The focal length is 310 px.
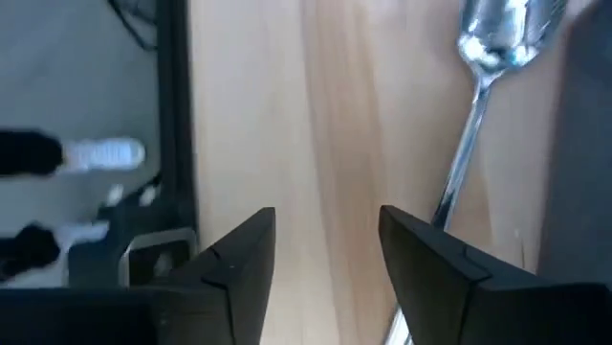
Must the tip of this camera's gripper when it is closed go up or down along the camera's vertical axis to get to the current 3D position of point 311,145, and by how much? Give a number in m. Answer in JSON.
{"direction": "up", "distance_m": 0.031}

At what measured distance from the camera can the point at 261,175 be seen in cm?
16.0

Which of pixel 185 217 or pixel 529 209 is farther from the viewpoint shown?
pixel 185 217

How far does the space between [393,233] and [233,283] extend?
5.1 cm

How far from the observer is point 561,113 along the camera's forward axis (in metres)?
0.138

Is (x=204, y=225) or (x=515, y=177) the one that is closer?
(x=515, y=177)

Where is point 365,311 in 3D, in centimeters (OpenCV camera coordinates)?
(2.9, 6.8, 14.9)

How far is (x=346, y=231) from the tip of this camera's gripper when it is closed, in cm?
4.6

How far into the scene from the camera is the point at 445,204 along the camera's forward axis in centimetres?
14.2

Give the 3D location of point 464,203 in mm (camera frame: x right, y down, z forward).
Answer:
(74, 15, 143)

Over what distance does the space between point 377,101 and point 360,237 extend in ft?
0.219

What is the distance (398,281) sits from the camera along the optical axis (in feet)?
0.300

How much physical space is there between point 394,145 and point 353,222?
42mm

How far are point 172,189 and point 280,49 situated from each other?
0.092 m

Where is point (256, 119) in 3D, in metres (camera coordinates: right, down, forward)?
(-0.025, -0.027, 0.163)

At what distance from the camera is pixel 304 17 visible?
0.532ft

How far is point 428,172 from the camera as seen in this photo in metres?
0.148

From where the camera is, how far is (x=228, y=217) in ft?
0.531

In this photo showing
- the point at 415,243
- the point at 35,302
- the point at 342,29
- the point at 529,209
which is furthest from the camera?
the point at 342,29

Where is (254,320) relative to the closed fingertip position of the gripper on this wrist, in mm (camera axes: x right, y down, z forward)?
(-23, 19, -31)

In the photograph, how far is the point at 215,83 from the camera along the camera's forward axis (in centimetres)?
16.8

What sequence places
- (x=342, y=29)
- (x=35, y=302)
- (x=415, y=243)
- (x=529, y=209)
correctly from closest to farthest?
(x=35, y=302)
(x=415, y=243)
(x=529, y=209)
(x=342, y=29)

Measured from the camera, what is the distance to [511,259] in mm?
138

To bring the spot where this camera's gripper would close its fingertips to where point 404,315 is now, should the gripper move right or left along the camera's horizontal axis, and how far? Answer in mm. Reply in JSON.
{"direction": "right", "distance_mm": 18}

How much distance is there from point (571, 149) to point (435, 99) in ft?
0.203

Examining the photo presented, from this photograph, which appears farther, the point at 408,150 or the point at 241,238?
the point at 408,150

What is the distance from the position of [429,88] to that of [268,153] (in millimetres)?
85
